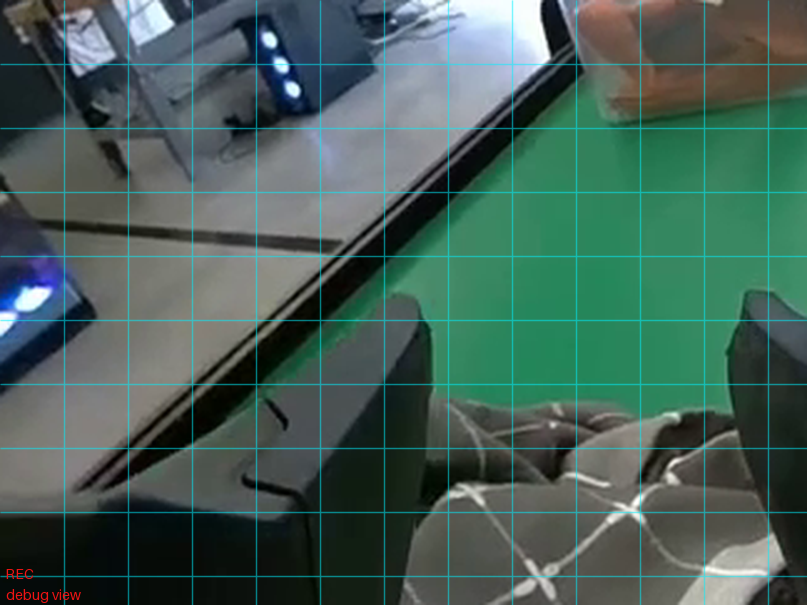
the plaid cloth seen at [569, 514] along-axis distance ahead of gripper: 82 mm
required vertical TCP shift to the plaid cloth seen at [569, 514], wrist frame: Down 102 mm
